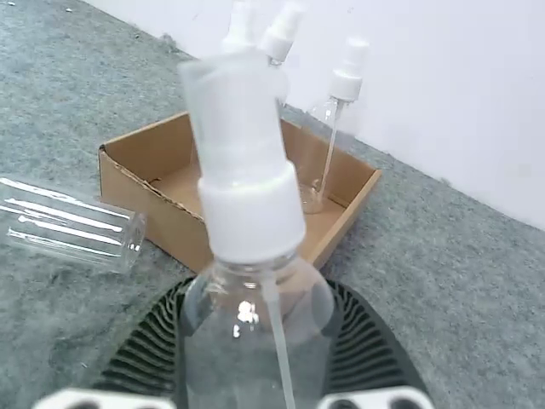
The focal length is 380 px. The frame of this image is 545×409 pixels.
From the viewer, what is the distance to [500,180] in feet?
1.57

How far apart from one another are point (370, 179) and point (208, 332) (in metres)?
0.28

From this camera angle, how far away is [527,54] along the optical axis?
1.311 ft

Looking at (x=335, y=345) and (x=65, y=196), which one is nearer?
(x=335, y=345)

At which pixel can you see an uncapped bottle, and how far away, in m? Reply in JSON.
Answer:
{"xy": [68, 225], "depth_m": 0.263}

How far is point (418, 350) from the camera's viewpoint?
284 millimetres

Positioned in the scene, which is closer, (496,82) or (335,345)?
(335,345)

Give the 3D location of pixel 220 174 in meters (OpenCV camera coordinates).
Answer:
(-0.013, -0.007, 0.085)

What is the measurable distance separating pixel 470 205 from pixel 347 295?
40.6cm

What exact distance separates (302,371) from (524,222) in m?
0.49

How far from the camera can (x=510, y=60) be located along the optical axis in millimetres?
409

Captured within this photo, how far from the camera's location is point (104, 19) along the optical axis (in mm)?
573

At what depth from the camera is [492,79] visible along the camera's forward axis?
426mm

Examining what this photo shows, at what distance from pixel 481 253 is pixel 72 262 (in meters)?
0.38

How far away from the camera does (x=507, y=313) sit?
0.35 meters

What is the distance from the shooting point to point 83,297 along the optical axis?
23.3 centimetres

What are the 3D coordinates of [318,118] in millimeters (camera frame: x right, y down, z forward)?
(34, -77, 343)

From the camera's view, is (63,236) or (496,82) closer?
(63,236)
